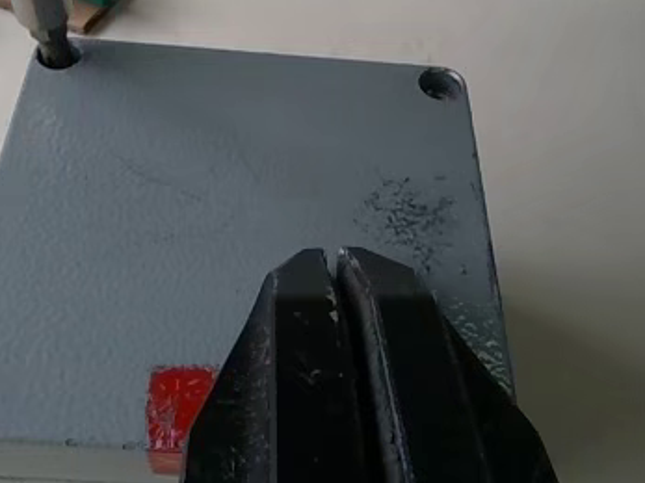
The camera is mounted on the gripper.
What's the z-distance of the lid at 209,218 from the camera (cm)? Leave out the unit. 11.2
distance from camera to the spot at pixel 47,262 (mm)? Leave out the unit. 105
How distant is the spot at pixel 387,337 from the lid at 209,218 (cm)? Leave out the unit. 4.7
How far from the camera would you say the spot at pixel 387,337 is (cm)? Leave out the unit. 7.4
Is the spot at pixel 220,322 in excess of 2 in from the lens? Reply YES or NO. YES
